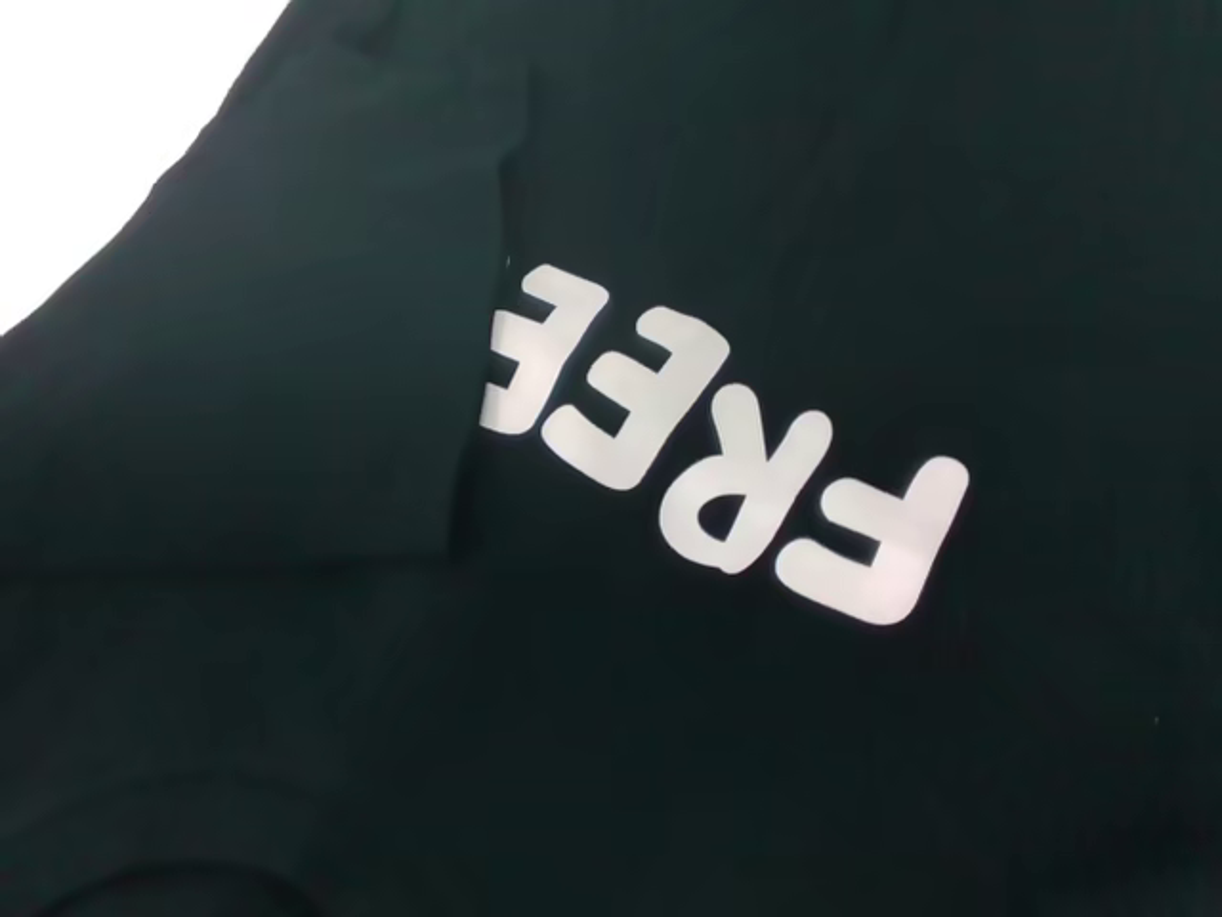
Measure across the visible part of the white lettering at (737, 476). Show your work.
Actual span: about 2.7 cm
Opposite edges: (701, 459), (792, 504)
Apparent span = sqrt((792 - 701)^2 + (504 - 459)^2) = 102 px
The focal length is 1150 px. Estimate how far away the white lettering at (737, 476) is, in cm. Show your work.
Distance from the camera = focal length * actual span / apparent span = 1150 * 2.7 / 102 = 30.4 cm
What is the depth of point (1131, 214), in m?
0.30
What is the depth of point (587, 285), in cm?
34.1
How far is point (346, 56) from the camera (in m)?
0.41
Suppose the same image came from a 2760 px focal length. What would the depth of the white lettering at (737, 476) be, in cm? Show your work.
Distance from the camera = focal length * actual span / apparent span = 2760 * 2.7 / 102 = 73.1 cm
